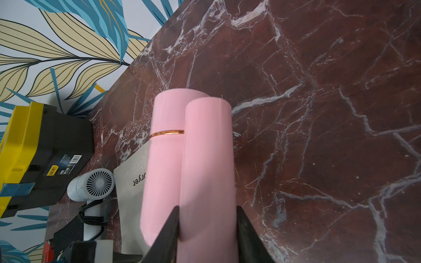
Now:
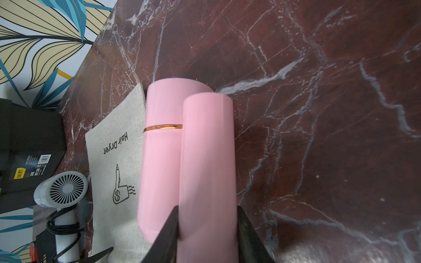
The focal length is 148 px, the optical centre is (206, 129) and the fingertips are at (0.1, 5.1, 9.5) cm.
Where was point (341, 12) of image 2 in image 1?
[326, 56]
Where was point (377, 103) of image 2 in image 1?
[351, 114]
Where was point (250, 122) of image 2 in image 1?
[264, 127]
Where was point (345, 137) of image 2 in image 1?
[331, 136]
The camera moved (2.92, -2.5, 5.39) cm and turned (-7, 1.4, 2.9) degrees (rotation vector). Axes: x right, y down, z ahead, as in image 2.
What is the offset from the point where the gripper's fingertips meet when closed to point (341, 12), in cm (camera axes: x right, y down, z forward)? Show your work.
Same point in image 1: (326, 56)
Lens distortion: small
Corrected for the turn = (326, 56) rotated by (7, -1.4, -2.9) degrees = (324, 27)
Disparity in x = 324 - 341 = -17 px
Pixels from centre = 324 - 206 = 118 px
Depth = (focal length * move right - pixels from centre * move ahead) / disparity = (148 * 2.92 - 118 * 5.39) / (-17) = (432.16 - 636.02) / (-17) = -203.86 / (-17) = 12.0 cm
Right of the camera ~ 11.0 cm
Down from the camera ~ -8.8 cm
Offset = (right, down, depth) - fingertips = (11.0, -8.8, 12.0) - (0.1, 5.1, 9.5) = (10.9, -13.9, 2.5) cm
Would closing now pinch that exact spot? no
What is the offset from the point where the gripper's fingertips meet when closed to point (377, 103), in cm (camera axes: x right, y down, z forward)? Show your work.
Same point in image 1: (351, 114)
Lens distortion: small
Corrected for the turn = (351, 114) rotated by (7, -1.4, -2.9) degrees = (346, 89)
Disparity in x = 346 - 377 = -31 px
Pixels from centre = 346 - 206 = 140 px
Depth = (focal length * move right - pixels from centre * move ahead) / disparity = (148 * 2.92 - 140 * 5.39) / (-31) = (432.16 - 754.6) / (-31) = -322.44 / (-31) = 10.4 cm
Right of the camera = (x - centre x) * depth / focal length = (377 - 206) * 10.4 / 148 = 12.0 cm
Down from the camera = (y - centre y) * depth / focal length = (103 - 129) * 10.4 / 148 = -1.8 cm
Offset = (right, down, depth) - fingertips = (12.0, -1.8, 10.4) - (0.1, 5.1, 9.5) = (11.9, -6.9, 0.9) cm
Would closing now pinch that exact spot? no
